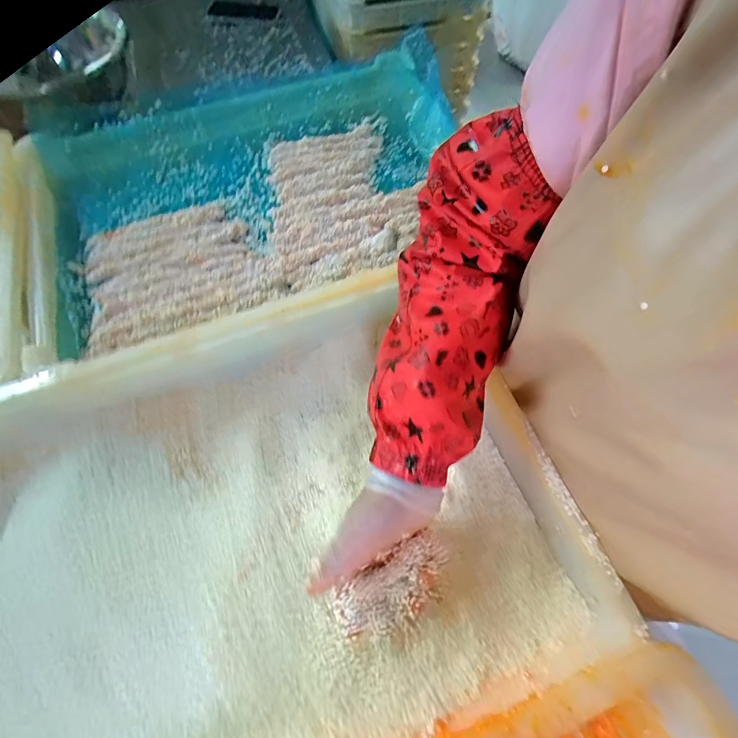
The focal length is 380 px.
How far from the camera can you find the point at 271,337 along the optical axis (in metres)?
0.440

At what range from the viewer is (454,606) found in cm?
32.8

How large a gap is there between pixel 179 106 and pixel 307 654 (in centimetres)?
71.8

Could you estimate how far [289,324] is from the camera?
1.411 ft

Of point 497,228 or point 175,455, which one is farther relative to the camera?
point 175,455

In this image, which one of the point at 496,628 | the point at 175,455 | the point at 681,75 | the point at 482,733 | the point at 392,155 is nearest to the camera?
the point at 681,75

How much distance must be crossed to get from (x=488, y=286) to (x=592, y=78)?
0.134m

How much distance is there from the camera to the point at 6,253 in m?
0.460

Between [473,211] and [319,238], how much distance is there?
267mm

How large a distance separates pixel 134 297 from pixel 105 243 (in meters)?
0.115

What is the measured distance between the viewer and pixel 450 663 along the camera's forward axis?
0.314 meters

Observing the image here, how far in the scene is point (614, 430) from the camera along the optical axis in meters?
0.212

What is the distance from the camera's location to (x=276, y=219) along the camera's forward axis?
1.726ft

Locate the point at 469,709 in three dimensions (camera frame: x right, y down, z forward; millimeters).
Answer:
(78, 264, 297)

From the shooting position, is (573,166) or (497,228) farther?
(497,228)

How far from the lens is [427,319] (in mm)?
307

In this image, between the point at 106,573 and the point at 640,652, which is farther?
the point at 106,573

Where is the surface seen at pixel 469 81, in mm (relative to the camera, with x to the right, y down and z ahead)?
(300, -855, 1141)

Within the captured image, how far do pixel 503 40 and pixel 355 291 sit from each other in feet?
7.386

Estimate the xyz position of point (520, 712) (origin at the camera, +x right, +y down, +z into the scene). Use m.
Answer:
(0.102, 0.231, 0.258)

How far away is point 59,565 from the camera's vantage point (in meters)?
0.347

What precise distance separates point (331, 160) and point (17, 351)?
1.488ft

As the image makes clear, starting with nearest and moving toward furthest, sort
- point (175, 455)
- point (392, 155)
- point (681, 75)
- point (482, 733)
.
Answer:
point (681, 75) → point (482, 733) → point (175, 455) → point (392, 155)
